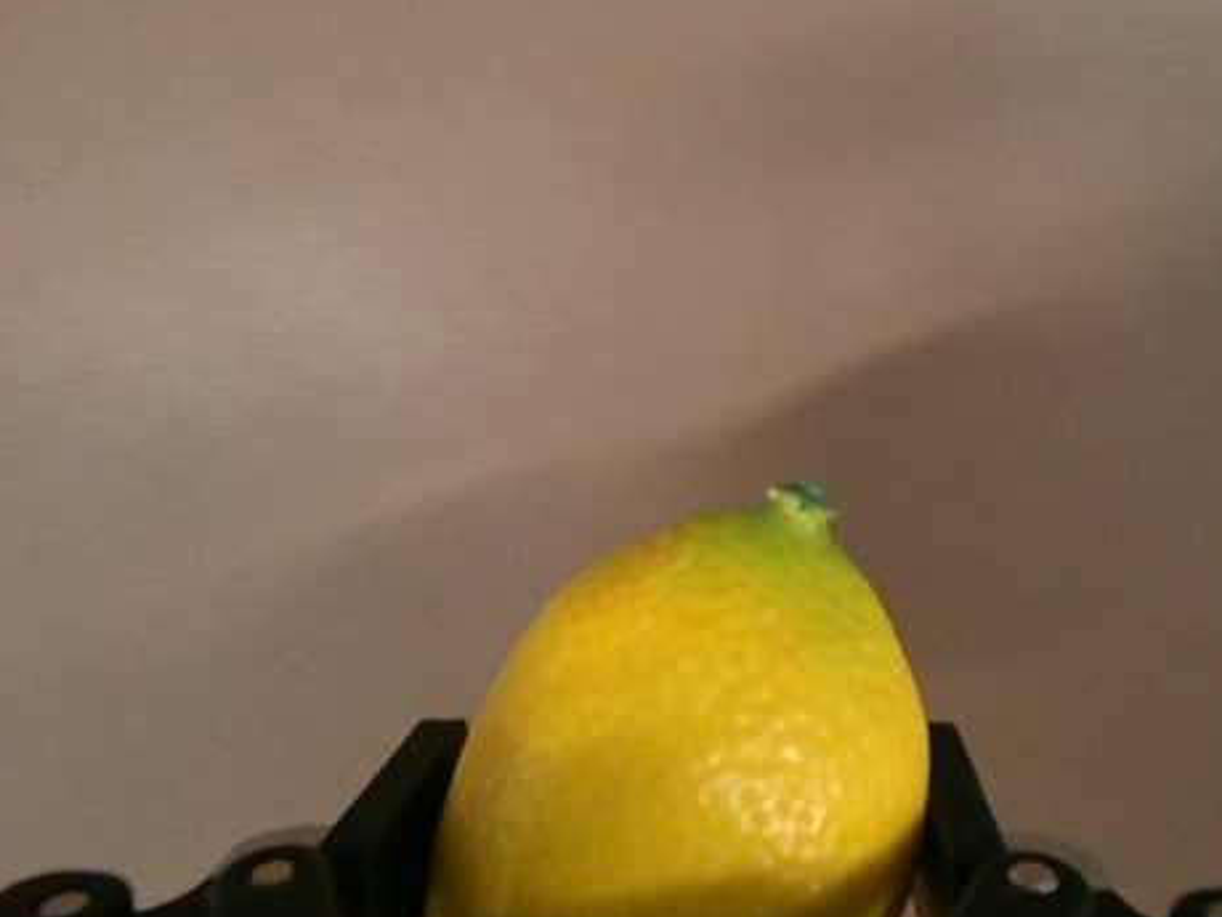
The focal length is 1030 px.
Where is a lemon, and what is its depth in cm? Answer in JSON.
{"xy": [678, 841], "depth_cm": 10.7}
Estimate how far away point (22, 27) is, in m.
0.227
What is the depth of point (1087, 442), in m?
0.250
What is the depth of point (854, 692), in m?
0.118
